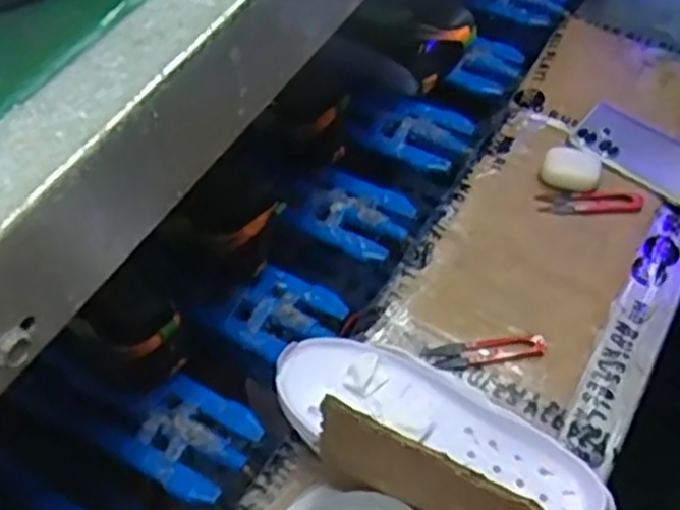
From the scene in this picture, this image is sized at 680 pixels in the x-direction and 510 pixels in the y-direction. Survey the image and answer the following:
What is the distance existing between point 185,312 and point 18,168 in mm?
450

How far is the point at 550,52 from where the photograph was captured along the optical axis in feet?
2.966

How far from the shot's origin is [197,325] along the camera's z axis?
743 millimetres

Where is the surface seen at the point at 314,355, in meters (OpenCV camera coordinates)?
(-0.020, 0.076, 0.590)

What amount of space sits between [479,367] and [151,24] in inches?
16.70

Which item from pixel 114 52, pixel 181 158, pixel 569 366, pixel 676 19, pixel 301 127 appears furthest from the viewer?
pixel 676 19

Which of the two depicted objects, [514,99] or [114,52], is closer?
[114,52]

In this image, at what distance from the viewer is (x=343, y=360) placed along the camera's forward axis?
0.594m

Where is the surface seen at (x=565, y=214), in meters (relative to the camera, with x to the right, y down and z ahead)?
(0.220, -0.040, 0.756)

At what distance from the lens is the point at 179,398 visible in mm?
693

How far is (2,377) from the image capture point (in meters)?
0.321

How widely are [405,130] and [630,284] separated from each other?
30.3cm

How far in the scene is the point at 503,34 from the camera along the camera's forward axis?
0.996 meters

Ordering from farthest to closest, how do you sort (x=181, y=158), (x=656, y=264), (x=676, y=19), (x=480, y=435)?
(x=676, y=19)
(x=656, y=264)
(x=480, y=435)
(x=181, y=158)

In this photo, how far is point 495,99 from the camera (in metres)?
0.919

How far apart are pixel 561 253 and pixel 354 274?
0.309 m

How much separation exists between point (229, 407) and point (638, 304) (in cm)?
38.2

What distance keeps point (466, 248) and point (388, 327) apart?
0.117m

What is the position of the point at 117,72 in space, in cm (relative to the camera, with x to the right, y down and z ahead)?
(-9.4, -7.7, 33.0)

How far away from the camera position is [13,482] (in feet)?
2.094

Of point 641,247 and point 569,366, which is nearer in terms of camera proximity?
point 569,366

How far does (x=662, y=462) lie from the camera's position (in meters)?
1.387

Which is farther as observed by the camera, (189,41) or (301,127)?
(301,127)
